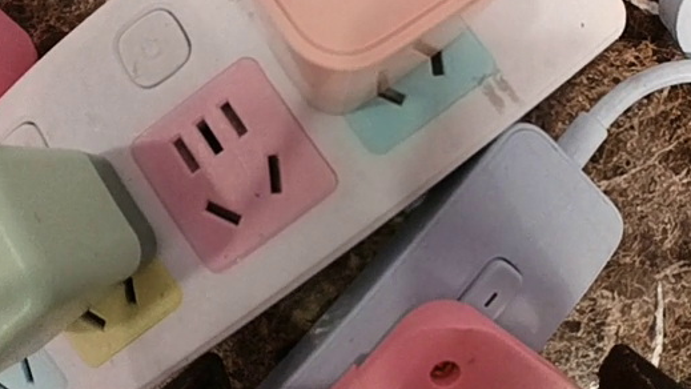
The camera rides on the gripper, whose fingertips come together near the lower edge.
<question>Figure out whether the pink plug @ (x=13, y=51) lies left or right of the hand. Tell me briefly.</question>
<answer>Hmm, left.</answer>
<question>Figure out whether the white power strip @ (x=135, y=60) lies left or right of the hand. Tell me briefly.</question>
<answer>Hmm, left.</answer>
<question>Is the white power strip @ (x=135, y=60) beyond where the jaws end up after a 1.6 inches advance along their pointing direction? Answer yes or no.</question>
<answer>no</answer>
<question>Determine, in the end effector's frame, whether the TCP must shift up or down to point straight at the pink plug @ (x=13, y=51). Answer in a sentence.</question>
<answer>Go up.</answer>
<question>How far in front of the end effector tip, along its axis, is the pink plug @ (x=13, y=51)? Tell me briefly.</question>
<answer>Estimated 1.2 inches.</answer>
